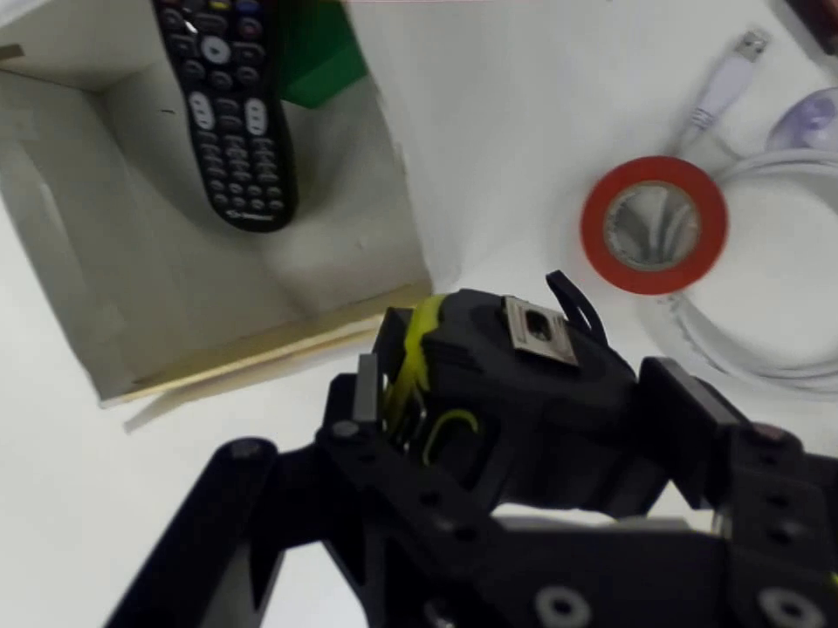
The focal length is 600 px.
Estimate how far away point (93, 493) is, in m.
0.43
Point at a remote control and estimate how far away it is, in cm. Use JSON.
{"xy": [218, 31], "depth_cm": 24.1}
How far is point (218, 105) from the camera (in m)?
0.27
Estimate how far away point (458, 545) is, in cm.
8.3
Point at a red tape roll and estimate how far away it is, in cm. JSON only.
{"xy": [649, 171], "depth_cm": 28.4}
